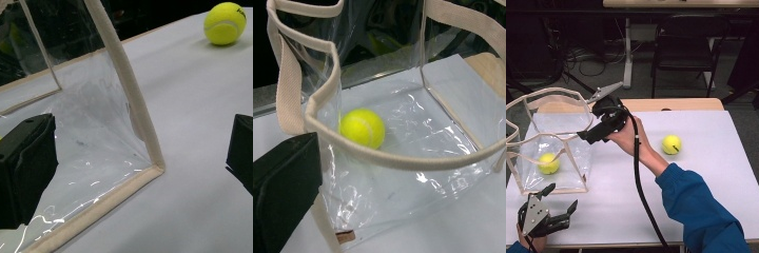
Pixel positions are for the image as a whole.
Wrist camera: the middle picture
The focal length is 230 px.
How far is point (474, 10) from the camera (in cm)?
26.6
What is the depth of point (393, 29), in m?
0.34
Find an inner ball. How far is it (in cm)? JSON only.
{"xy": [363, 126], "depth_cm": 30.8}
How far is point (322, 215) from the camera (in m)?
0.19
